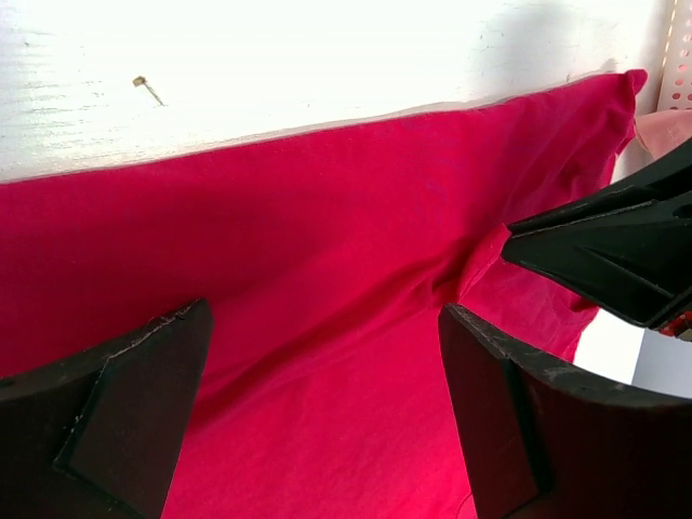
how far do I still have to push forward to be even with the red cloth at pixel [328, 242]
Options: 8mm | 39mm | 4mm | 18mm
Answer: 39mm
Left/right offset of the red cloth with respect to the end effector (mm)?
Answer: right by 1mm
